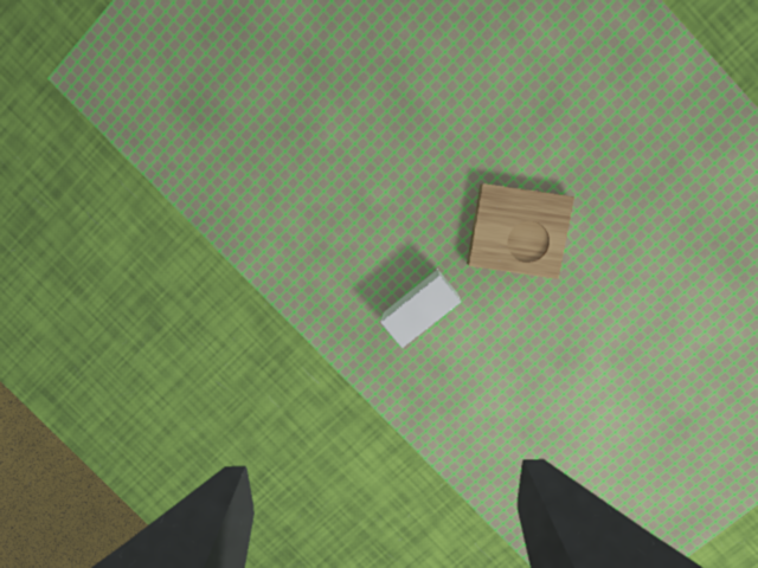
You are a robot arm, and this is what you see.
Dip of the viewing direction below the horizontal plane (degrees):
80 deg
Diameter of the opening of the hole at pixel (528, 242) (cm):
3.1 cm
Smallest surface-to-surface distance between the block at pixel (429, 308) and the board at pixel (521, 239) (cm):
2.0 cm
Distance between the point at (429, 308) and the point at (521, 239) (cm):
8.7 cm
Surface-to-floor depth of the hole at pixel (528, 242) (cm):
0.5 cm
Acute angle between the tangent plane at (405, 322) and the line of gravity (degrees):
90 deg
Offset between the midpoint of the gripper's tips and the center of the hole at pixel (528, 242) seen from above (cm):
9.5 cm
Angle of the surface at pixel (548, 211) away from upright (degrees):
90 deg
